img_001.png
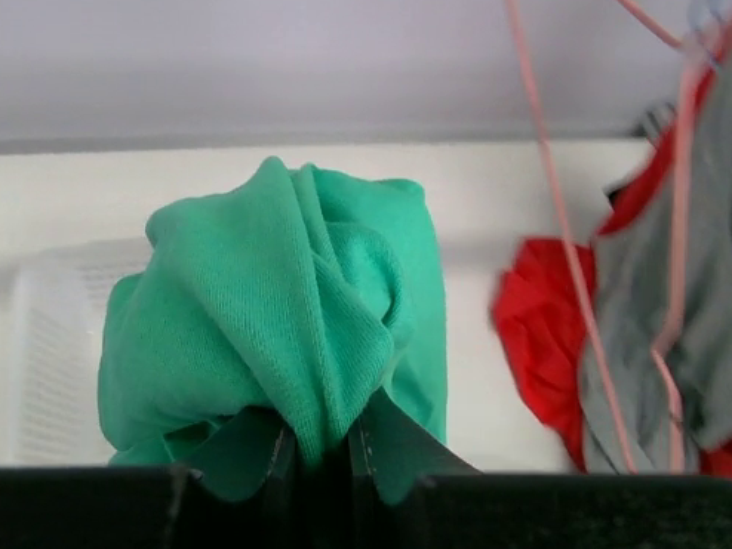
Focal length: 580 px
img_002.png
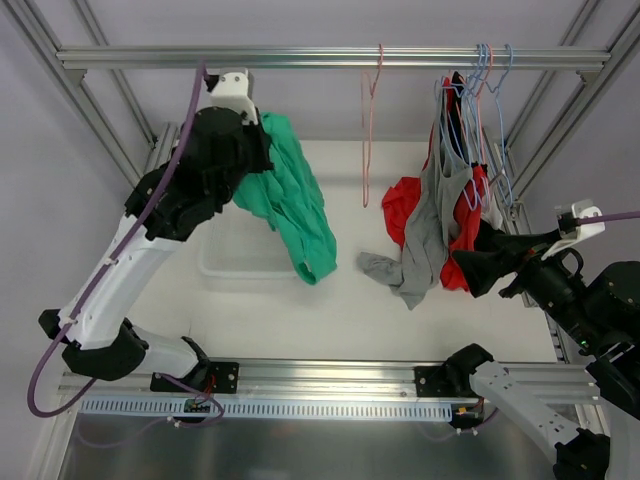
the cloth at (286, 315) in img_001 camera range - 104 millimeters
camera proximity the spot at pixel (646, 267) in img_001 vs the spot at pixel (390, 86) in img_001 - the spot at pixel (646, 267) in img_001
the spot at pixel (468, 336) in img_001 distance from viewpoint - 657 millimeters
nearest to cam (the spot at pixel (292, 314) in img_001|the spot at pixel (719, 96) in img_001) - the spot at pixel (292, 314) in img_001
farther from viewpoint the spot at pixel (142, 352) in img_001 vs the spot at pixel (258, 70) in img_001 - the spot at pixel (258, 70) in img_001
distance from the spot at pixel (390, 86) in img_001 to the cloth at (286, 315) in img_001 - 655 millimeters
